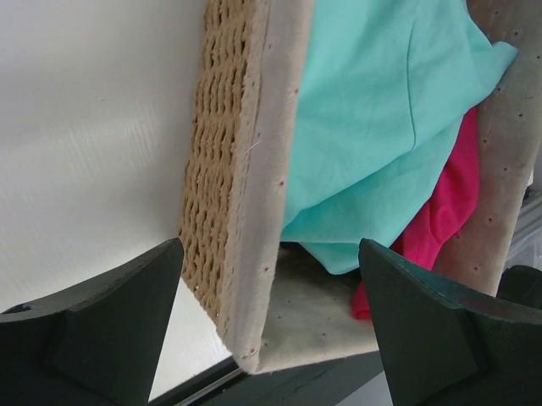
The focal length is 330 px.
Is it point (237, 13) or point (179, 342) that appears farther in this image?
point (179, 342)

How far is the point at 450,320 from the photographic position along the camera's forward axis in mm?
73

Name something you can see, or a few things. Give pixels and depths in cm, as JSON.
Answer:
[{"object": "light teal cloth t-shirt", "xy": [381, 127], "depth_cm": 24.6}]

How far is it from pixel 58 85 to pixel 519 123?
1.285 feet

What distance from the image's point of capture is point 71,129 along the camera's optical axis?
0.28 meters

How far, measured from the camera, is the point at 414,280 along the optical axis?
95 mm

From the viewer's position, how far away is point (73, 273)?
29.7cm

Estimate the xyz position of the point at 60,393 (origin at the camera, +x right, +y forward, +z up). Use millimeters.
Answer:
(-45, 70, -40)

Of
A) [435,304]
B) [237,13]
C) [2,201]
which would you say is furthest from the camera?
[2,201]

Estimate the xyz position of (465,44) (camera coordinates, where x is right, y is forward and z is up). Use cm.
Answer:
(14.5, 24.7, 12.3)

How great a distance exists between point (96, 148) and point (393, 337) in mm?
280

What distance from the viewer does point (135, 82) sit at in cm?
29.3

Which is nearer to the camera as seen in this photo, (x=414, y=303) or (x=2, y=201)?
(x=414, y=303)

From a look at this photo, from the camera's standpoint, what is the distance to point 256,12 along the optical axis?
197 mm

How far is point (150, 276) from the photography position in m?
0.11

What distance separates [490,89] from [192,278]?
30.2cm

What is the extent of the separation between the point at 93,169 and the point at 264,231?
196mm

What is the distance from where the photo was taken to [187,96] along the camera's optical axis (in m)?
0.32
